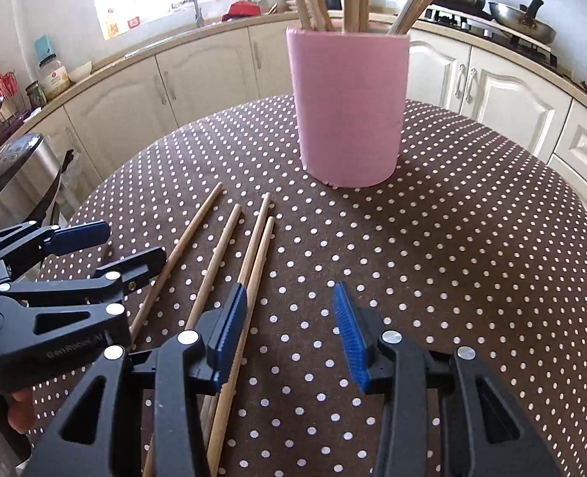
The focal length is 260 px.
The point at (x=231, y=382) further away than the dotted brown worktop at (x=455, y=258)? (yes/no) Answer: No
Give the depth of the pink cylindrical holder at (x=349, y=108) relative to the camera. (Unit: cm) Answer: It's roughly 13 cm from the lens.
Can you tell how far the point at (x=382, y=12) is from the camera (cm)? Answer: I'd estimate 89 cm.
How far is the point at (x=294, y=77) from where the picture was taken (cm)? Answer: About 14 cm.
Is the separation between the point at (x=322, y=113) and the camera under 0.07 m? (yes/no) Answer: No
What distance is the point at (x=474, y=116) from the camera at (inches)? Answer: Approximately 27 in.
